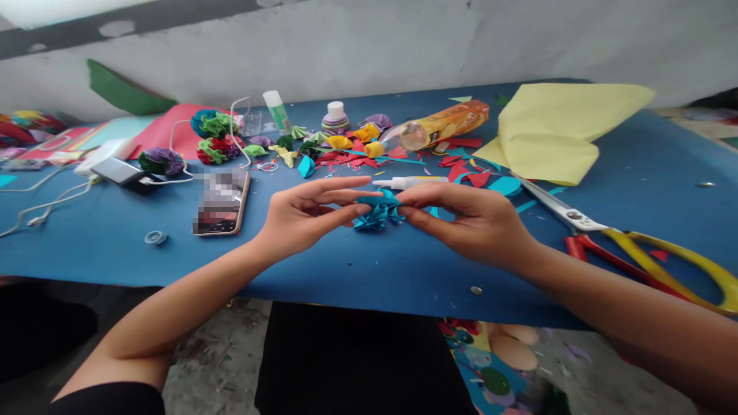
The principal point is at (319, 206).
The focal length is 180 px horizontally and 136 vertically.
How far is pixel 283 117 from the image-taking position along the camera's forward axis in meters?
0.358

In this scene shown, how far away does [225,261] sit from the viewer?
17.1 centimetres

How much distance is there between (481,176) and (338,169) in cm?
21.9

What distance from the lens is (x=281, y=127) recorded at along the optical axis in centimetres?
38.2

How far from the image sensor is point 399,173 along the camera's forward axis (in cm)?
30.5

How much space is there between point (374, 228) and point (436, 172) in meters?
0.169

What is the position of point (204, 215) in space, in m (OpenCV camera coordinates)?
(-0.181, 0.018, 0.288)

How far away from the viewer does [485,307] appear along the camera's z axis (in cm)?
18.6

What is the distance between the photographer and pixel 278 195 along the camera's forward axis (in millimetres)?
154

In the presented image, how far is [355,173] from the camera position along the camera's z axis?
31.8 cm

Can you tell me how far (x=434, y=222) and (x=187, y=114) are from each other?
657 millimetres

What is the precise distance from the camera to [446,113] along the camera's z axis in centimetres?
28.7

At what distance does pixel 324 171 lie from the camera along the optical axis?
33.1cm

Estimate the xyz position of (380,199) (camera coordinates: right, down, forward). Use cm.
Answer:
(5.1, -0.8, 15.2)

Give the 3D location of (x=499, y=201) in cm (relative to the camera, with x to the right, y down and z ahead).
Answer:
(12.3, -0.4, 12.4)

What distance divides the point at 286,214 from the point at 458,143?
35.7 centimetres

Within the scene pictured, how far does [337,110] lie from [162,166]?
1.215ft

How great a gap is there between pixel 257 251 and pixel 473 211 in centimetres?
17.5
